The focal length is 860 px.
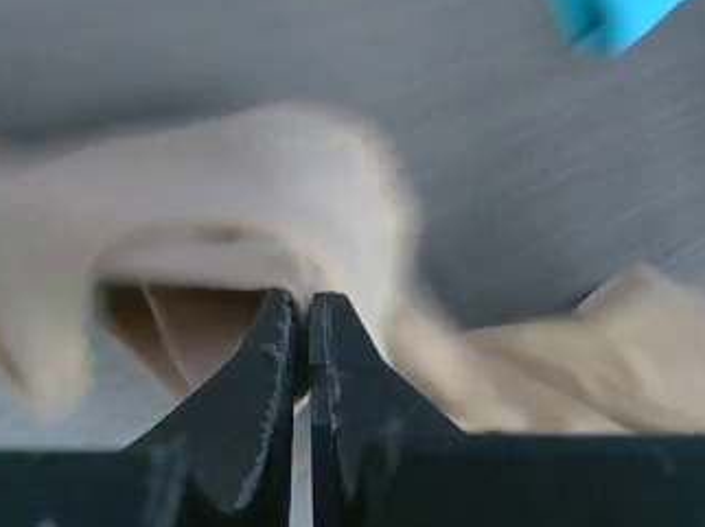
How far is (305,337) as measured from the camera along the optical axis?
120 millimetres

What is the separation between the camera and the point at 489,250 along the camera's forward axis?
1.674 ft

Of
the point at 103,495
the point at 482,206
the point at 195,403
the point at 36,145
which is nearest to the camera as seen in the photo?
the point at 103,495

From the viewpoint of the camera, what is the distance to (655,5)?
1.749 ft

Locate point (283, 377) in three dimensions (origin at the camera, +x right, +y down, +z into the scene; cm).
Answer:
(-0.8, 1.3, 10.1)

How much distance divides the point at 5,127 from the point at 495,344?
278mm

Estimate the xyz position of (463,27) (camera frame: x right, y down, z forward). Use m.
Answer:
(0.063, -0.136, 0.488)

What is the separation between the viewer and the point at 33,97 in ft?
1.18

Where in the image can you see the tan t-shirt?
(261,176)

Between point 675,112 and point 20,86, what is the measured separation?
17.43 inches

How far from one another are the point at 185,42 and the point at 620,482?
1.272 feet

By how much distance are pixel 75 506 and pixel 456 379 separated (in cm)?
43.0

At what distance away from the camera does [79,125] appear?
370 millimetres

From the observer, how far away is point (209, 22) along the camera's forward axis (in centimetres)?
40.0

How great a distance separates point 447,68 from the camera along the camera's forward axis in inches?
18.99

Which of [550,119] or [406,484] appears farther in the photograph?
[550,119]

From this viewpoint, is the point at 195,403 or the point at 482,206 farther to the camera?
the point at 482,206

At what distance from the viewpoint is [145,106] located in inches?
15.21
